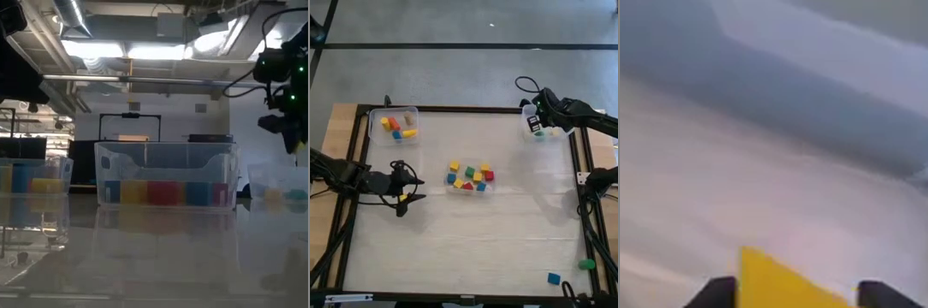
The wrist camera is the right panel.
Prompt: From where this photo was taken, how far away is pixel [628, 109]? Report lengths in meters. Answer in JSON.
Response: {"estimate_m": 0.230}

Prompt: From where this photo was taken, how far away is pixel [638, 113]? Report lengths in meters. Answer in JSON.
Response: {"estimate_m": 0.230}

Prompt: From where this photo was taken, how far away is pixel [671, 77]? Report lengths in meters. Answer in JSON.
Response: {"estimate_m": 0.234}

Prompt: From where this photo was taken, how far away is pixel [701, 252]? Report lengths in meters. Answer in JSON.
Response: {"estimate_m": 0.222}

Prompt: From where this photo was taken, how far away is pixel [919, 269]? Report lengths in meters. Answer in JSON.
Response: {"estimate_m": 0.246}

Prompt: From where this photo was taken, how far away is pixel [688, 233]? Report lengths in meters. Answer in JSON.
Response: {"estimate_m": 0.223}

